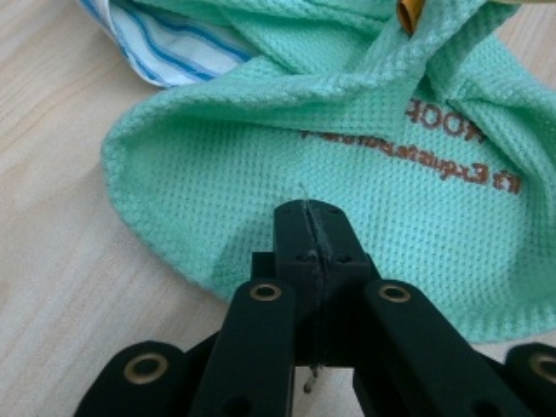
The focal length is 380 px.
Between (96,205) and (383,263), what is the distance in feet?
0.280

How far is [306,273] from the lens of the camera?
0.243ft

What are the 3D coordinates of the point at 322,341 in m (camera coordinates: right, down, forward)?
(0.009, 0.027, 0.076)

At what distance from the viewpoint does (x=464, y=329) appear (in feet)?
0.319

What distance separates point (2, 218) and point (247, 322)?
0.091 metres

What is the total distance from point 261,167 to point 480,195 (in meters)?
0.076

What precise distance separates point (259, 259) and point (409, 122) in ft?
0.252

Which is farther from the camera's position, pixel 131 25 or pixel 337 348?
pixel 131 25

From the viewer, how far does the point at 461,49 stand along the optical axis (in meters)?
0.100

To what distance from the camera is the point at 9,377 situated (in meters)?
0.097

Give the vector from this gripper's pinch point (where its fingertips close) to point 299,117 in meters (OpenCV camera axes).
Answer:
(-0.002, -0.031, -0.016)

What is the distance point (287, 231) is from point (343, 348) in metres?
0.027

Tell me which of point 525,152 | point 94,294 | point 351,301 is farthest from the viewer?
point 525,152

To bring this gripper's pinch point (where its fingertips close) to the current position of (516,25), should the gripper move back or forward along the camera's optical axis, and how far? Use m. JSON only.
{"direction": "forward", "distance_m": 0.038}

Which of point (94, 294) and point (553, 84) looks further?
point (553, 84)

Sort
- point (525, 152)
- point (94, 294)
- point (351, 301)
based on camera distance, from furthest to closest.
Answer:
point (525, 152)
point (94, 294)
point (351, 301)

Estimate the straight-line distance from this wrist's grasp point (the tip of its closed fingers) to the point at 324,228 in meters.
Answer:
0.028

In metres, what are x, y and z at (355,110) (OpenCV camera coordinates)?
(0.021, -0.026, 0.102)

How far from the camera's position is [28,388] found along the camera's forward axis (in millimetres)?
97

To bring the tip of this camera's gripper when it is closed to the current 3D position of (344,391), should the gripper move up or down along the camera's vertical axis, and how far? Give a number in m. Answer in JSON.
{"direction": "down", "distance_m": 0.037}

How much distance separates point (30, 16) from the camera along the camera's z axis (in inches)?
5.19

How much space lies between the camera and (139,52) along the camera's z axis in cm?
12.7

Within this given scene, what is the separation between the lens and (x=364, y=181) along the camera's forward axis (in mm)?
108

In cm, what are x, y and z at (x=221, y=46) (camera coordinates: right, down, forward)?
(-2.0, -5.7, 13.2)

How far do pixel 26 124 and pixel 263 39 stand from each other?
0.268ft

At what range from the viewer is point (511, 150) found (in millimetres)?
127

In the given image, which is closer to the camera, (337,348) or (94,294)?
(337,348)
